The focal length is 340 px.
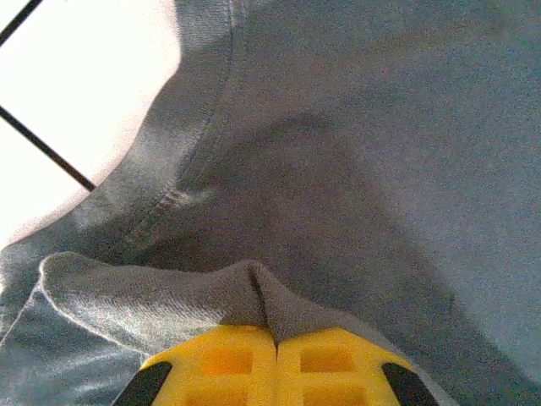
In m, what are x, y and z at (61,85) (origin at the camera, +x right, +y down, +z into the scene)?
(-0.096, -0.055, 0.153)

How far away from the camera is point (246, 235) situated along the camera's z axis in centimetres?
15.2

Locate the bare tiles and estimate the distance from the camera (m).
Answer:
[68, 101], 0.154 m

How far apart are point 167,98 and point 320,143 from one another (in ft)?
0.241

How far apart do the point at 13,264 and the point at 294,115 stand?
0.146 metres

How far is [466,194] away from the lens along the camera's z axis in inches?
6.56

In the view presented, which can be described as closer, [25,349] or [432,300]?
[25,349]

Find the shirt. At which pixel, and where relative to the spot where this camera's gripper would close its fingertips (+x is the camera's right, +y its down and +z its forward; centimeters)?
[379, 170], offset (5.2, -5.1, 6.7)

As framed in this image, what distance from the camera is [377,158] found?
0.527 feet

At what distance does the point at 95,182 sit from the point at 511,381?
0.230m

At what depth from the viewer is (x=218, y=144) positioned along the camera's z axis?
0.148m

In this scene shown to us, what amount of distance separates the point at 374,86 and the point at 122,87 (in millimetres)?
118

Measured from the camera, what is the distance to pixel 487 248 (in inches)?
6.59

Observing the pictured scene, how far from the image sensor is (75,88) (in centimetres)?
15.4

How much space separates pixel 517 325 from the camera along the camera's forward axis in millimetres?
169

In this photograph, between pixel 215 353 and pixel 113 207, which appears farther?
pixel 113 207

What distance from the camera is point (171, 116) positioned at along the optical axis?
14.8cm

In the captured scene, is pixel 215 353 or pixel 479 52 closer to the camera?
pixel 215 353

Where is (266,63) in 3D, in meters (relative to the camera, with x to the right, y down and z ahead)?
(-0.001, -0.065, 0.154)
